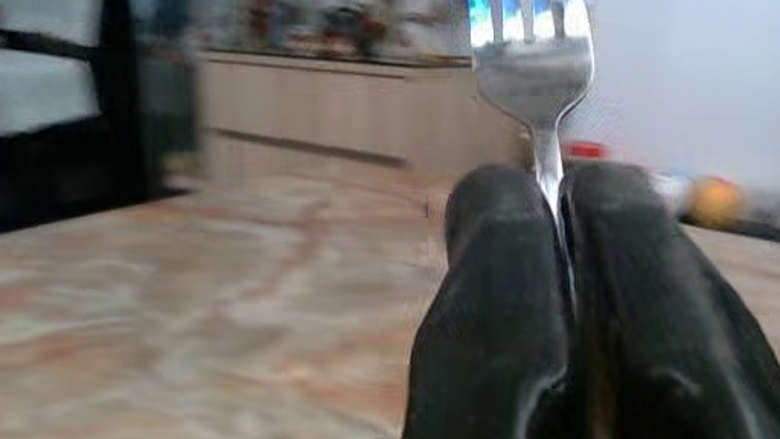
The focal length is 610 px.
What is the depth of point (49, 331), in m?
0.458
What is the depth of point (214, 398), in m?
0.389
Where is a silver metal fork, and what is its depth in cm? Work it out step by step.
Pixel: (535, 73)
Opposite edges: (473, 44), (589, 30)
Apparent size = sqrt((589 - 473)^2 + (44 - 30)^2) = 117 px
Physical size: about 2.2 cm
Distance = focal length * physical size / apparent size = 610 * 2.2 / 117 = 11.5 cm
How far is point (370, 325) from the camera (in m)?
0.499
